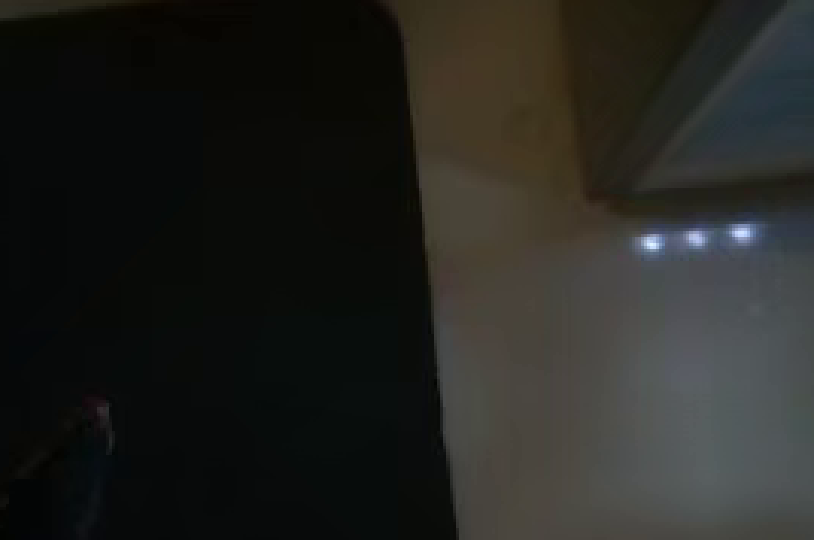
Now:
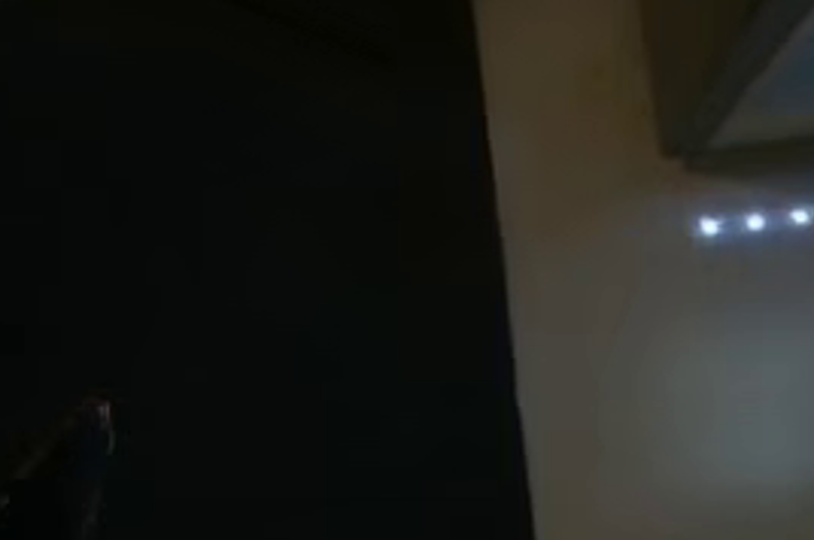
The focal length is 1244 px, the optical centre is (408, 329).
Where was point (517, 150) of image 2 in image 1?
[446, 190]
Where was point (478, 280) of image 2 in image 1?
[406, 320]
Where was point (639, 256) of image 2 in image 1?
[565, 297]
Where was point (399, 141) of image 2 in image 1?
[328, 180]
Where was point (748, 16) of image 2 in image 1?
[667, 78]
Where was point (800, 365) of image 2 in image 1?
[722, 405]
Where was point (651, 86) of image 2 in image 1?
[578, 128]
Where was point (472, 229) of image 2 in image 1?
[400, 268]
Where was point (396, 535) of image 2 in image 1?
out of view
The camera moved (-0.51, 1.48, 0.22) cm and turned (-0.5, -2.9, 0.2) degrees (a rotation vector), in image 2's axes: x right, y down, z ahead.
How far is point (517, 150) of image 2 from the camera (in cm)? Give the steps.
Same point in image 1: (446, 190)
Lens distortion: small
Corrected for the turn = (446, 190) rotated by (0.5, 2.9, -0.2) degrees = (509, 178)
Disparity in y = 178 - 150 = 28 px
Pixels from centre = 178 - 329 = -151 px
Depth = (focal length * move down - pixels from centre * move ahead) / disparity = (1244 * 1.48 - (-151) * 0.22) / 28 = (1841.12 - (-33.22)) / 28 = 1874.34 / 28 = 66.9 cm
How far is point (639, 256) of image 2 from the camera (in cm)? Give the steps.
Same point in image 1: (565, 297)
Lens distortion: small
Corrected for the turn = (565, 297) rotated by (0.5, 2.9, -0.2) degrees = (629, 285)
Disparity in y = 285 - 256 = 29 px
Pixels from centre = 285 - 329 = -44 px
Depth = (focal length * move down - pixels from centre * move ahead) / disparity = (1244 * 1.48 - (-44) * 0.22) / 29 = (1841.12 - (-9.68)) / 29 = 1850.8 / 29 = 63.8 cm
